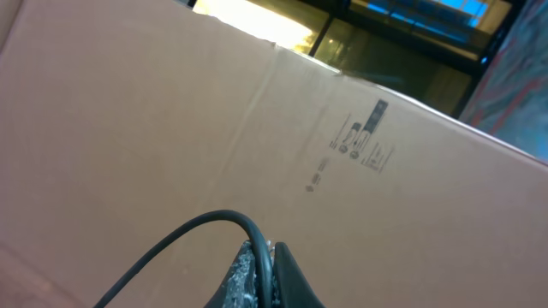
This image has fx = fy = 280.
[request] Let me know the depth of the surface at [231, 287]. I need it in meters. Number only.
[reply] 0.063
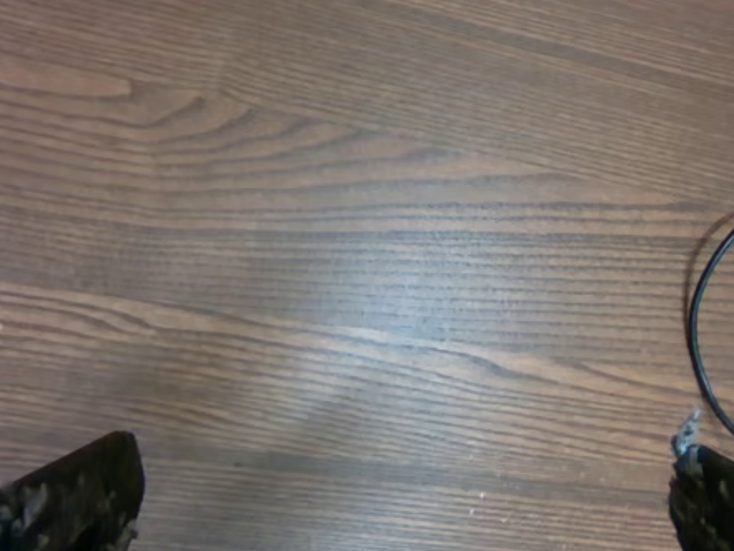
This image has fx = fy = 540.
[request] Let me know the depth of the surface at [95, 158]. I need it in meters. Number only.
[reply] 0.311
